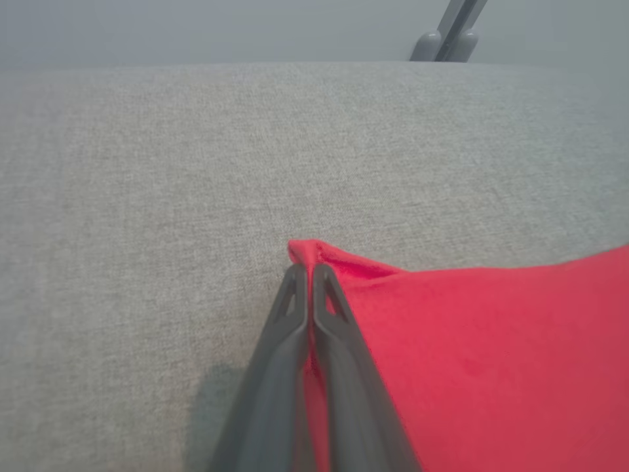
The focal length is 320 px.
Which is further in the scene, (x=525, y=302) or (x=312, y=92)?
(x=312, y=92)

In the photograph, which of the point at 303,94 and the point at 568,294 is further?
the point at 303,94

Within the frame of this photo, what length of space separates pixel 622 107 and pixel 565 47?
0.503 meters

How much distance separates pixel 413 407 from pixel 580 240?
0.407ft

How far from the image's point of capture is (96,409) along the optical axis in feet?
0.296

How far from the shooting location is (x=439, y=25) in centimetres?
49.7

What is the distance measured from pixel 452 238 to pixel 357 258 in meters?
0.050

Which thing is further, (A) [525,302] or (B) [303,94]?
(B) [303,94]

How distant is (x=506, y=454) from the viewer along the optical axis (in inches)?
3.80

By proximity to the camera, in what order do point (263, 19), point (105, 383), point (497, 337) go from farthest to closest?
point (263, 19) → point (497, 337) → point (105, 383)

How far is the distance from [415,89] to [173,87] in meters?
0.142

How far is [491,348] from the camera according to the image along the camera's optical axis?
0.378 ft

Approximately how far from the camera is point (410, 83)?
0.674 feet

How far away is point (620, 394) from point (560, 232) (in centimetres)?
7.5

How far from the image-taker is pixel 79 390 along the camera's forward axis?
0.302 feet

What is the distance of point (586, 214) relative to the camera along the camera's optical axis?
0.164m

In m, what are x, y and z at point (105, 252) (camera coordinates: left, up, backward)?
(0.077, -0.006, -0.116)

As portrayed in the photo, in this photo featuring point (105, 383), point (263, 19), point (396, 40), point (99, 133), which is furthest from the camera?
point (396, 40)

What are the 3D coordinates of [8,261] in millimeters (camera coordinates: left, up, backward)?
(109, -9, -109)

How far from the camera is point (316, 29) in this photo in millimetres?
444

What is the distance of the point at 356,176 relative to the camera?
0.502ft

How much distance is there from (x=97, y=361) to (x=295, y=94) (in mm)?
155

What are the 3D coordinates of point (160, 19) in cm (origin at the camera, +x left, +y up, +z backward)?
(18.1, 25.3, -37.5)
